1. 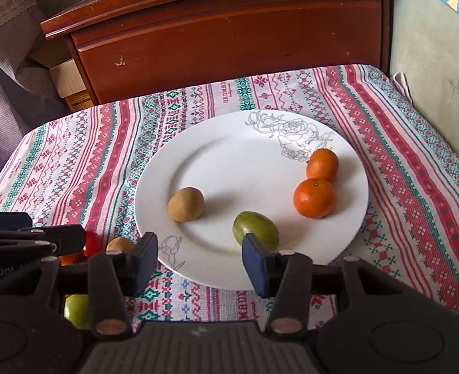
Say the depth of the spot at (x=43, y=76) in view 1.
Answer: approx. 498 mm
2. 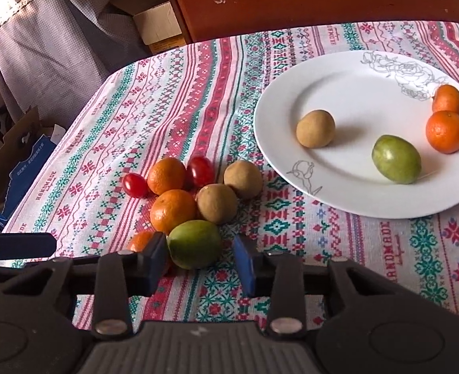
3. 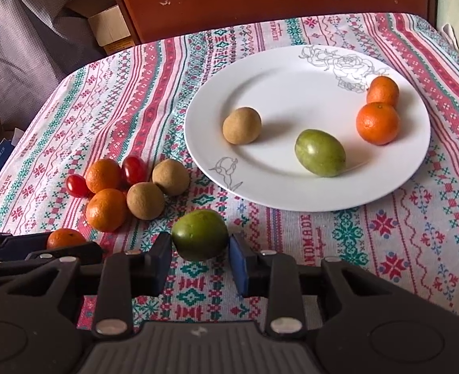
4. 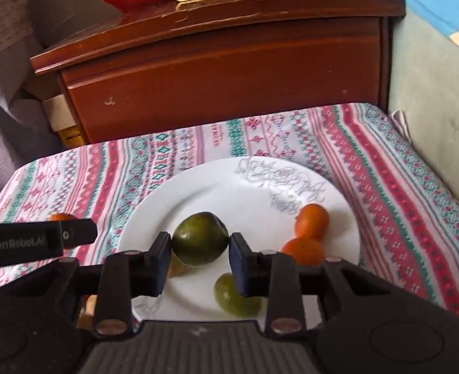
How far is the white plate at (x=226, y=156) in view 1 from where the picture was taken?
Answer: approx. 299 mm
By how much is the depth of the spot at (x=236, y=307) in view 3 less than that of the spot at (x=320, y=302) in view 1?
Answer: 32 mm
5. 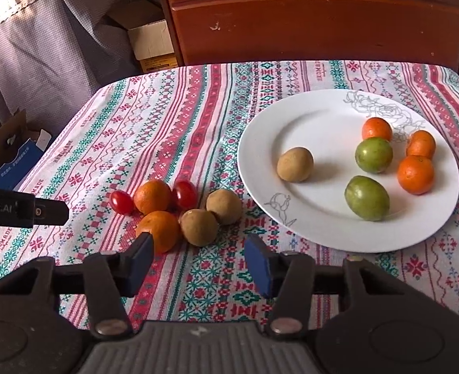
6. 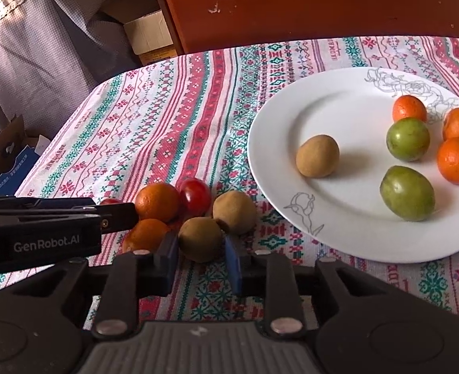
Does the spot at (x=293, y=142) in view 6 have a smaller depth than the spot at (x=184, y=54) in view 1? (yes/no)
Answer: yes
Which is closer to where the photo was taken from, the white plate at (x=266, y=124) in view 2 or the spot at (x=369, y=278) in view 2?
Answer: the spot at (x=369, y=278) in view 2
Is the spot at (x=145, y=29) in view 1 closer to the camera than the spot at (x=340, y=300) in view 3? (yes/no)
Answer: no
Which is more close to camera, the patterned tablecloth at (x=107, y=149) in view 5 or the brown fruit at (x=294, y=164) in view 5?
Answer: the brown fruit
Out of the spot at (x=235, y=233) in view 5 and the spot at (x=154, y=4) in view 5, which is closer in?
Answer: the spot at (x=235, y=233) in view 5
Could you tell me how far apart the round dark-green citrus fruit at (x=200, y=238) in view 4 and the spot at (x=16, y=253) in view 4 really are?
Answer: approx. 87 mm
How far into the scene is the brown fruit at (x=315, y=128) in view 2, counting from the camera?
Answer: approx. 202 mm
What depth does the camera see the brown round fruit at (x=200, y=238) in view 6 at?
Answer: approx. 159 mm
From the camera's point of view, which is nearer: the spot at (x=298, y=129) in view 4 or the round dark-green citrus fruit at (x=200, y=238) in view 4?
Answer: the round dark-green citrus fruit at (x=200, y=238) in view 4
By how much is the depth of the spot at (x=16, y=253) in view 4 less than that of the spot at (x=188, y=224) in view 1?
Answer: 143 mm
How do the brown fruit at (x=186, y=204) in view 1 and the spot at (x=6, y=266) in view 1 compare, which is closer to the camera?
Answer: the spot at (x=6, y=266) in view 1
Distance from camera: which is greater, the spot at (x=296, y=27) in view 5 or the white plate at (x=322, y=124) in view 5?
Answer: the spot at (x=296, y=27) in view 5
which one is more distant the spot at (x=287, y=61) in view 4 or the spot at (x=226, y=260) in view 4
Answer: the spot at (x=287, y=61) in view 4
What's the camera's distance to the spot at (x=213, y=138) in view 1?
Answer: approx. 314 mm
